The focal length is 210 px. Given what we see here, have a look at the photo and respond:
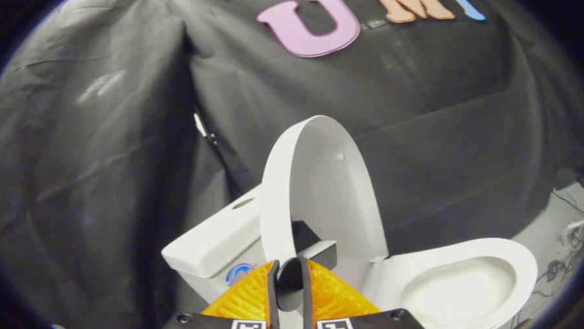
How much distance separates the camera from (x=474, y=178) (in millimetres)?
582

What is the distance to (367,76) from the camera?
0.57 meters

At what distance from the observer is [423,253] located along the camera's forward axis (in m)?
0.40

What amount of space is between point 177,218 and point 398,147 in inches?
26.84

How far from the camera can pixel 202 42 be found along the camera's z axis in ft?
2.00

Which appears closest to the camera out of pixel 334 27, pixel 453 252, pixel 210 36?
pixel 453 252

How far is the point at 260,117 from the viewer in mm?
654

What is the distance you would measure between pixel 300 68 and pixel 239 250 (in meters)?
0.59

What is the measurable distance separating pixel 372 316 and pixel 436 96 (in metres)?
0.73

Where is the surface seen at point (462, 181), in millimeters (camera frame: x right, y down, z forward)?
(618, 56, 594)

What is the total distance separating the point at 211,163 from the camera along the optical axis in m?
0.63

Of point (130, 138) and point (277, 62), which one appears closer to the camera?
point (130, 138)

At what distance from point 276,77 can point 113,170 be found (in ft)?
1.75

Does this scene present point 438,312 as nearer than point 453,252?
Yes

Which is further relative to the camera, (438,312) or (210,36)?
(210,36)

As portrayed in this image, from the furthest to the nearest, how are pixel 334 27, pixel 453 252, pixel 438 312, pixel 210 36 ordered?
pixel 210 36
pixel 334 27
pixel 453 252
pixel 438 312

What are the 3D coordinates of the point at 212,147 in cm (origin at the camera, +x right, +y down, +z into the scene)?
(-25.5, -6.4, 65.5)

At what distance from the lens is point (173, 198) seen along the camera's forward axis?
484mm

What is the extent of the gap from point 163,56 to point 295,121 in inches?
19.54

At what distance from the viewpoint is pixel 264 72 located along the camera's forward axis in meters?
0.62

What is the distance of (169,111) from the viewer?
512 mm

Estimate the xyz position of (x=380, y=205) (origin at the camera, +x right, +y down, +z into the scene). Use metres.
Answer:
(0.300, 0.157, 0.668)

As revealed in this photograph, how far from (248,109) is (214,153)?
190 mm
